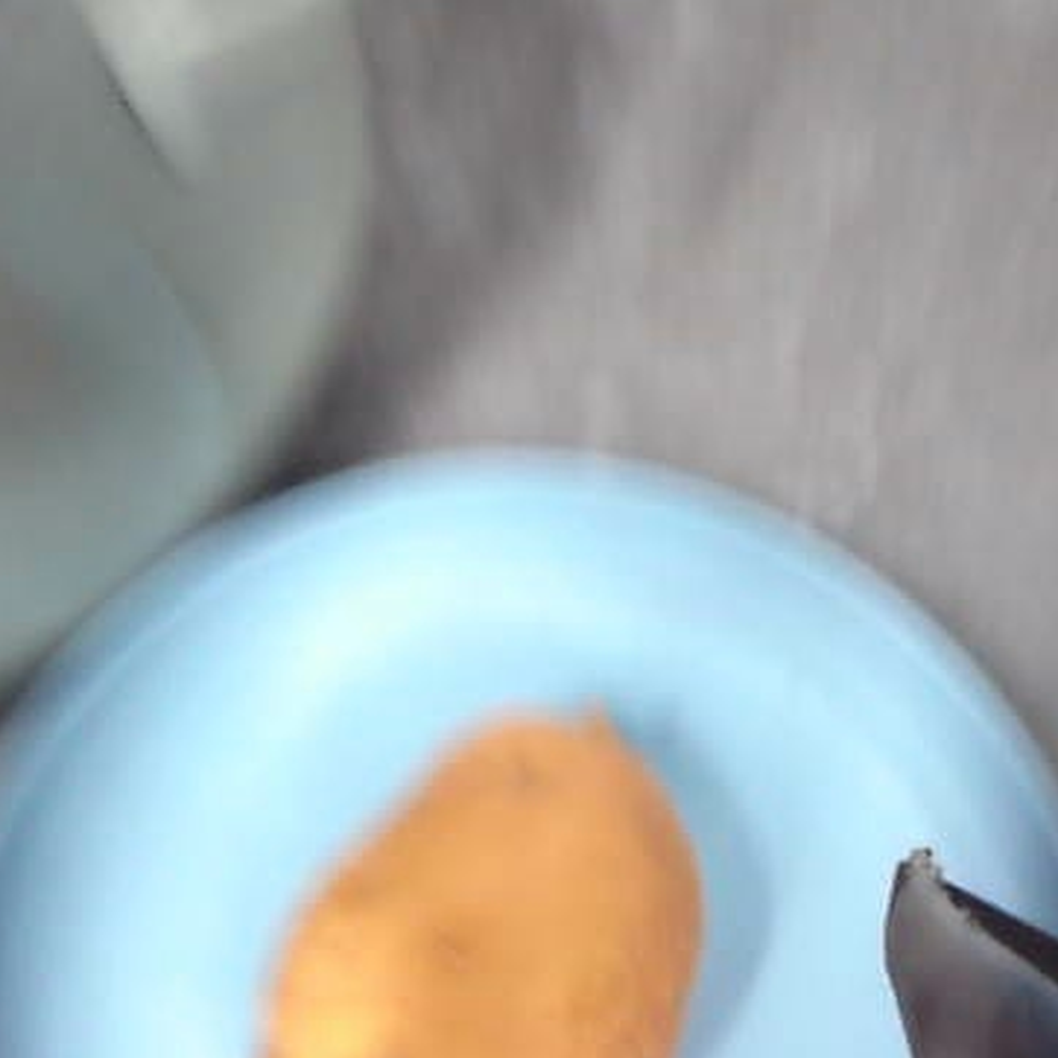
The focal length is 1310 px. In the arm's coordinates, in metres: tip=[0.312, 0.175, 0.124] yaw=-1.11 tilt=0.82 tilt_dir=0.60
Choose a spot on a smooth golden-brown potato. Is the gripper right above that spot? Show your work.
Smooth golden-brown potato: at (489, 968)
Going straight down, the gripper lands at: (485, 999)
Offset right in the image ≈ 0.001 m
Offset up in the image ≈ 0.004 m
Image right, in the arm's axes = (cos(yaw), sin(yaw)) = (cos(-1.11), sin(-1.11)) = (0.445, -0.896)
Image up, in the arm's axes = (-sin(yaw), cos(yaw)) = (0.896, 0.445)
Move = offset right * image right + offset up * image up = 0.001 * (0.445, -0.896) + 0.004 * (0.896, 0.445) = (0.004, 0.001) m
Goal = tip + move = (0.312, 0.175) + (0.004, 0.001) = (0.316, 0.176) m
Length of the move = sqrt(0.004^2 + 0.001^2) = 0.004 m
Lined up (within 0.02 m)? 0.004 < 0.02, so yes
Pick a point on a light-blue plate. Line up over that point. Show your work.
Light-blue plate: at (276, 682)
Going straight down, the gripper lands at: (485, 999)
Offset right in the image ≈ -0.045 m
Offset up in the image ≈ 0.071 m
Image right, in the arm's axes = (cos(yaw), sin(yaw)) = (cos(-1.11), sin(-1.11)) = (0.445, -0.896)
Image up, in the arm's axes = (-sin(yaw), cos(yaw)) = (0.896, 0.445)
Move = offset right * image right + offset up * image up = -0.045 * (0.445, -0.896) + 0.071 * (0.896, 0.445) = (0.044, 0.072) m
Goal = tip + move = (0.312, 0.175) + (0.044, 0.072) = (0.356, 0.247) m
Length of the move = sqrt(0.044^2 + 0.072^2) = 0.084 m
Lined up before moving (within 0.02 m)? 0.084 >= 0.02, so no
